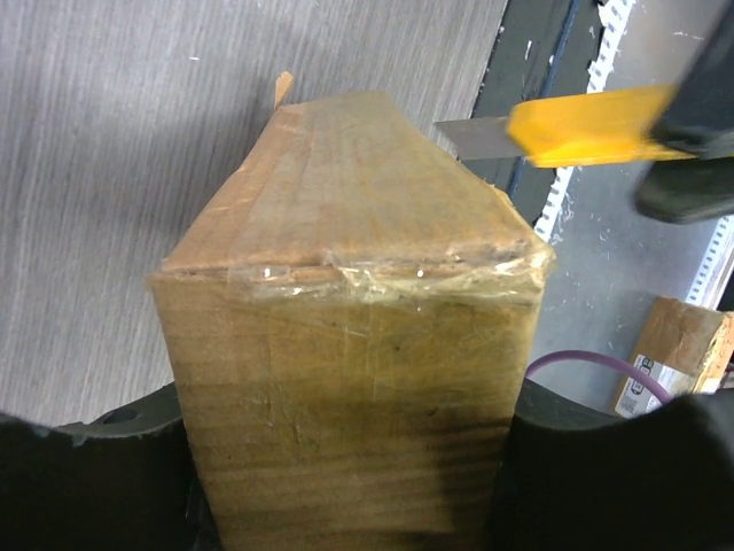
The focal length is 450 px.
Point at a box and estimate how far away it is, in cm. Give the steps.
Position in the image: (348, 299)
Edge pixels: (162, 322), (536, 319)
Span in pixels = sqrt((536 - 162)^2 + (322 - 319)^2) = 374 px
Physical span: about 5.0 cm
Distance from the camera = focal length * physical span / span in pixels = 450 * 5.0 / 374 = 6.0 cm
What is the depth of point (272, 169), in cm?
9.0
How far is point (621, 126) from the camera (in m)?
0.102
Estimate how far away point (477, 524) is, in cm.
8.0
